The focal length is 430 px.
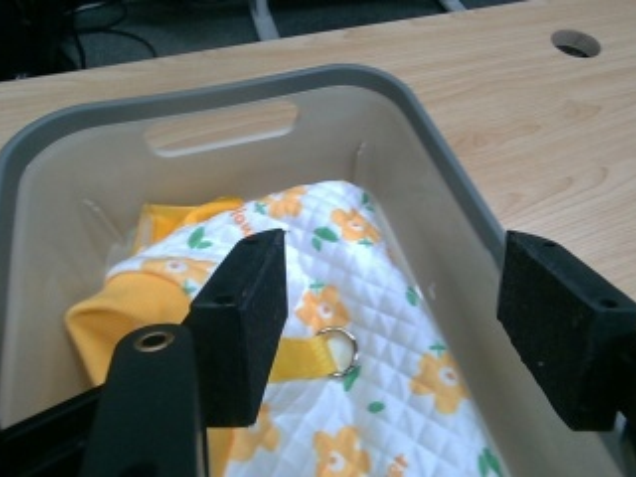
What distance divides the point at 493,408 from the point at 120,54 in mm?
1654

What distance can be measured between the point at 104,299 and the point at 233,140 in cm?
11.0

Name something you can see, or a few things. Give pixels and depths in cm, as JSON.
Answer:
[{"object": "quilted cloth", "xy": [368, 328], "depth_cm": 20.9}]

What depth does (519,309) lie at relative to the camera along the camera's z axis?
0.300 ft

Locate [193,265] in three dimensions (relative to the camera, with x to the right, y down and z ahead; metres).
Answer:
(-0.057, 0.012, 0.205)

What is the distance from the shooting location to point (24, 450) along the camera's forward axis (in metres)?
0.066

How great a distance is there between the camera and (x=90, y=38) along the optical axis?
154.4 cm

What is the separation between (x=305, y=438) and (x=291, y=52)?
327 mm

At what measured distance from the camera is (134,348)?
0.068 metres

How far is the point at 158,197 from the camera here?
0.261 m

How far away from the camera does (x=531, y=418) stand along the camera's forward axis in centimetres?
17.2

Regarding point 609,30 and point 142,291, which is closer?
point 142,291

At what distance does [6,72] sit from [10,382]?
146.5 cm

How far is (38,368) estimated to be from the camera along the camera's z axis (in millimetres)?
170

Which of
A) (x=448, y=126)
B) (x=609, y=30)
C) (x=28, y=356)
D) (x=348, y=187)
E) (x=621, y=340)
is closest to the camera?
(x=621, y=340)

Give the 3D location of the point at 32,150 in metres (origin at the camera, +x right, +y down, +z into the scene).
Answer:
(-0.129, -0.040, 0.205)

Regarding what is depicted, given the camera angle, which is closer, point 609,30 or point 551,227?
point 551,227

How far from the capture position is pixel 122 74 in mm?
370
